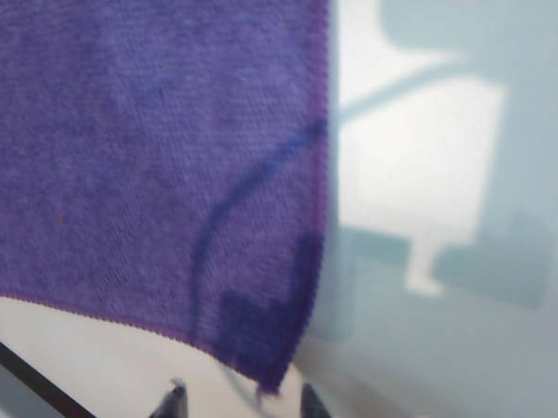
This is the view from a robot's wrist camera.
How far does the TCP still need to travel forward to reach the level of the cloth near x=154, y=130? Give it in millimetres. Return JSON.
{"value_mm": 55}
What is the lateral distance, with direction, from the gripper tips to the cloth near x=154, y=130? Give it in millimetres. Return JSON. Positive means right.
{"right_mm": -30}
